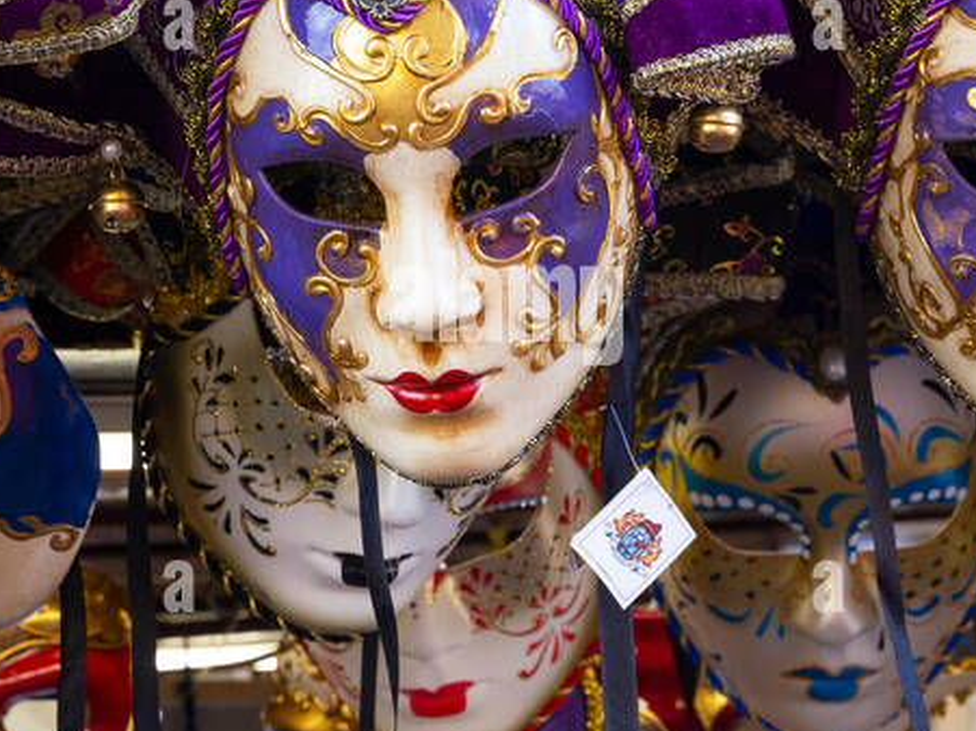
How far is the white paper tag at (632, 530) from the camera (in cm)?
196.3
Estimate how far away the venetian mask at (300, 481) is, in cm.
216.4
